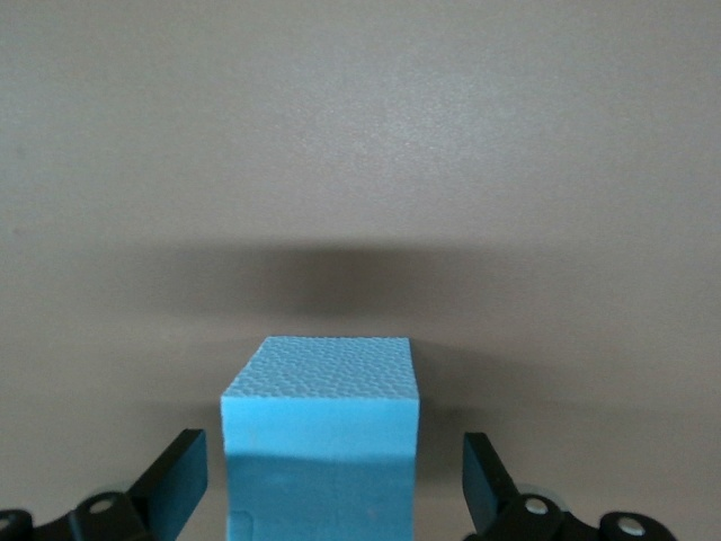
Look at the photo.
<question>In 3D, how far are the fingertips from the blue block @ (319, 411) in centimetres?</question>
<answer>approx. 5.0 cm</answer>
